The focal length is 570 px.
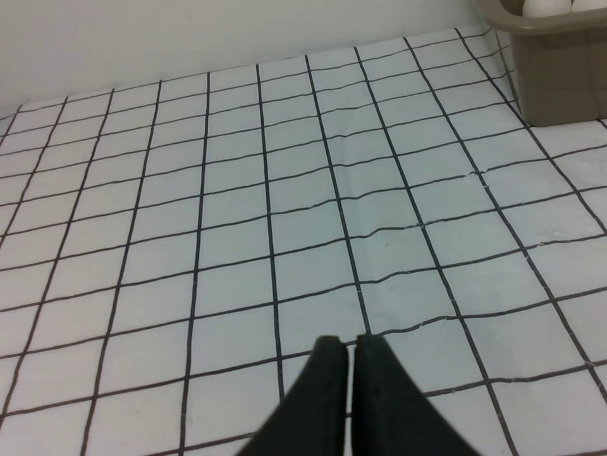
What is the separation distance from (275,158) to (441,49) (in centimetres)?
20.2

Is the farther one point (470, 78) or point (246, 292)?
point (470, 78)

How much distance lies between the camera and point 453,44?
0.518 m

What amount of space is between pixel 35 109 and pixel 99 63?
0.243 ft

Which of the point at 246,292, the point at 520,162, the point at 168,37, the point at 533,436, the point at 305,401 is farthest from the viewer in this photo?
the point at 168,37

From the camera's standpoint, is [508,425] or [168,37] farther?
[168,37]

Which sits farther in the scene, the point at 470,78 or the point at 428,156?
the point at 470,78

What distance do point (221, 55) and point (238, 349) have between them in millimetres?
346

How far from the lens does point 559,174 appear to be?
1.163 ft

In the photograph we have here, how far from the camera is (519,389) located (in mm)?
248

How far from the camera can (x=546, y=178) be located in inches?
13.92

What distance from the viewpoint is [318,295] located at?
1.030 feet

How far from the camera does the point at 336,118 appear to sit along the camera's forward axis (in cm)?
45.6

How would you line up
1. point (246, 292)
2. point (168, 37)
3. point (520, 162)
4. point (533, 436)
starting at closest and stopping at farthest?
point (533, 436)
point (246, 292)
point (520, 162)
point (168, 37)

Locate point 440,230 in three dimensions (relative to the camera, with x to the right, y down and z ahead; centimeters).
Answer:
(8.2, 0.2, 33.6)

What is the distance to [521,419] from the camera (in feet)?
0.778

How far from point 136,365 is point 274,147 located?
0.202m

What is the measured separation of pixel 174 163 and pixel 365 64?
0.646 ft

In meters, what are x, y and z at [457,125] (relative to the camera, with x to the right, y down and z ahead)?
(0.114, -0.076, 0.417)

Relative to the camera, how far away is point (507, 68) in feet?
1.447

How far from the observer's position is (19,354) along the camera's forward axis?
12.62 inches

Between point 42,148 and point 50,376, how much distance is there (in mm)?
256

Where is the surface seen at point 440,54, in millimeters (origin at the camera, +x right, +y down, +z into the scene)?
(122, -155, 508)
